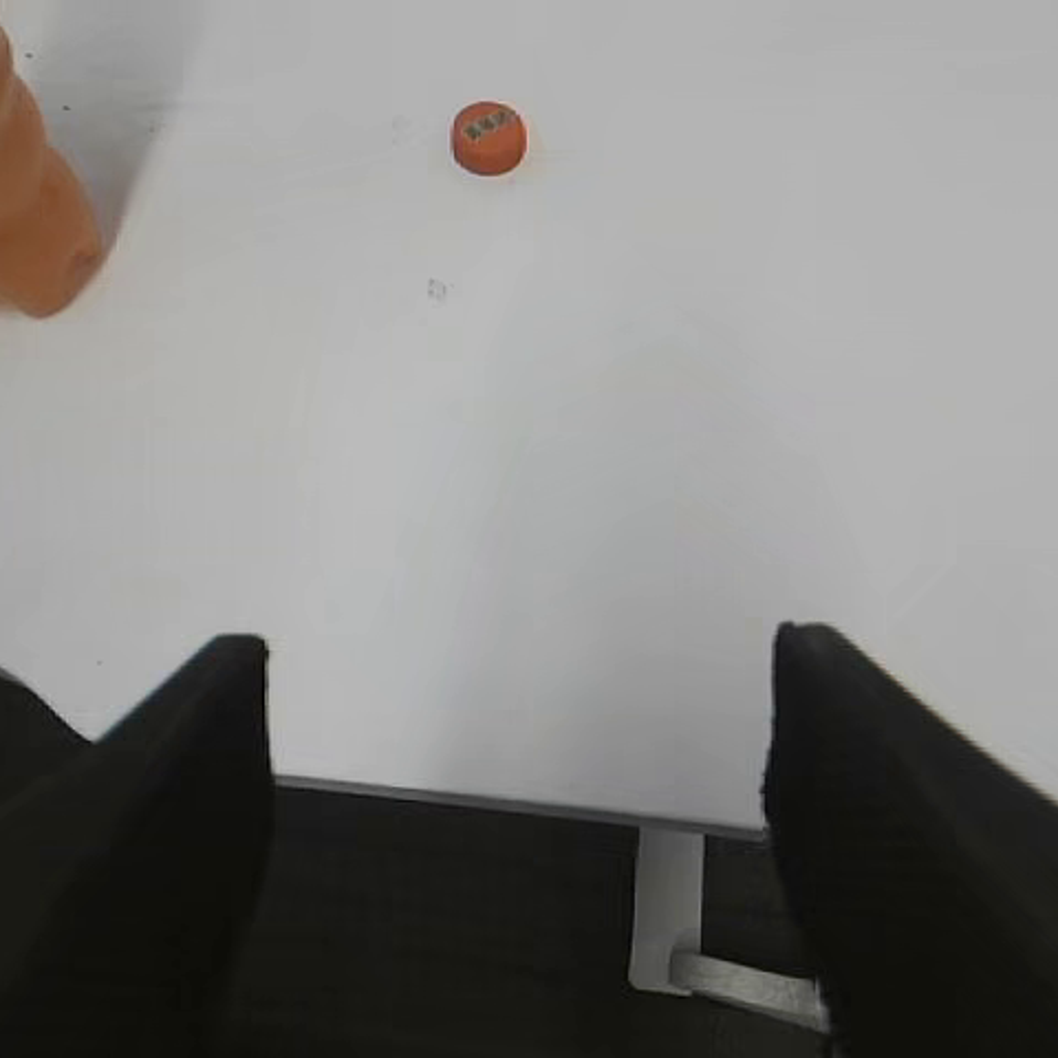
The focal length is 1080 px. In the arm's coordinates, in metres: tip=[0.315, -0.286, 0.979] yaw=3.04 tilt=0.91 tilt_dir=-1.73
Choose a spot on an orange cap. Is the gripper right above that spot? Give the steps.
Orange cap: pixel (486, 137)
Spot straight below the gripper: (420, 1016)
Error right in the picture ~ 0.006 m
Error up in the picture ~ 0.293 m
Picture right, in the arm's axes = (cos(yaw), sin(yaw)) = (cos(3.04), sin(3.04)) = (-0.995, 0.101)
Picture up, in the arm's axes = (-sin(yaw), cos(yaw)) = (-0.101, -0.995)
Move = error right * picture right + error up * picture up = 0.006 * (-0.995, 0.101) + 0.293 * (-0.101, -0.995) = (-0.036, -0.291) m
New position = tip + move = (0.315, -0.286) + (-0.036, -0.291) = (0.279, -0.577) m
Distance to move = sqrt((-0.036)**2 + (-0.291)**2) = 0.293 m
Lined up (within 0.02 m)? 0.293 >= 0.02, so no
